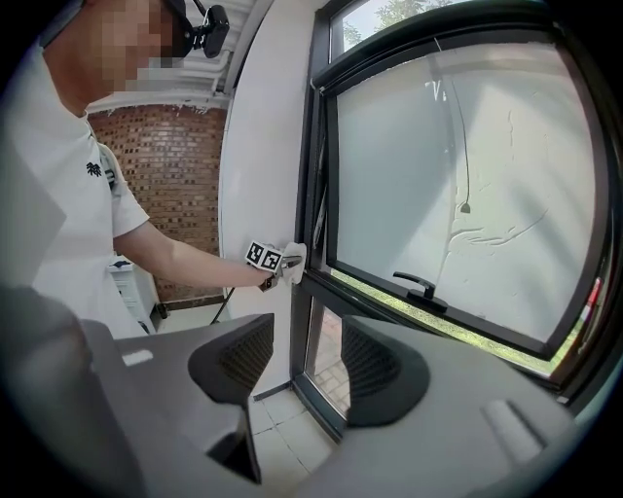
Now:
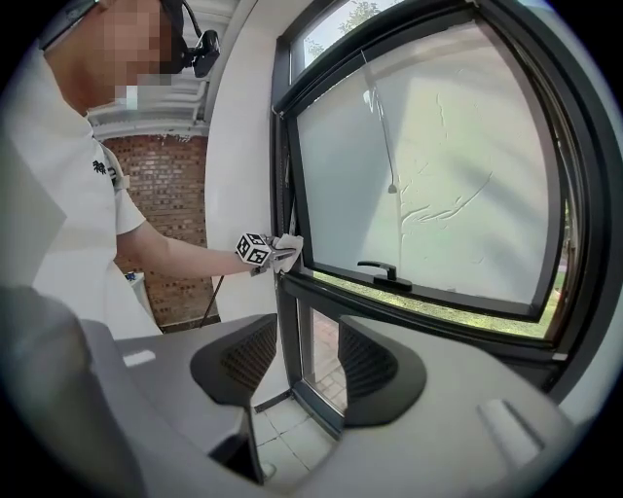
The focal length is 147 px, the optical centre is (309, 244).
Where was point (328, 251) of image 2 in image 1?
[359, 254]
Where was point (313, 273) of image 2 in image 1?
[334, 273]
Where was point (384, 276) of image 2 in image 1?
[421, 293]
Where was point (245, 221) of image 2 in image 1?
[266, 209]
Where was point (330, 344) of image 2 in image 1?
[332, 338]
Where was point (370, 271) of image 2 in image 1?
[405, 285]
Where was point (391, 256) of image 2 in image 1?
[432, 273]
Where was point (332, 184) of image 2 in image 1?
[374, 179]
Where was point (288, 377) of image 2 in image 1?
[290, 370]
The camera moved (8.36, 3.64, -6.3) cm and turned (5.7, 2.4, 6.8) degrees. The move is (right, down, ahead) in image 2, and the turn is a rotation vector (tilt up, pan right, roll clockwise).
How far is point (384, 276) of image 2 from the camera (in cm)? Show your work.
Match in image 1: (421, 293)
Lens distortion: too large to triangulate
Depth ≈ 40.0 cm
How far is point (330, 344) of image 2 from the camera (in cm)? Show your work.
Match in image 1: (332, 338)
Lens distortion: too large to triangulate
Depth ≈ 135.2 cm
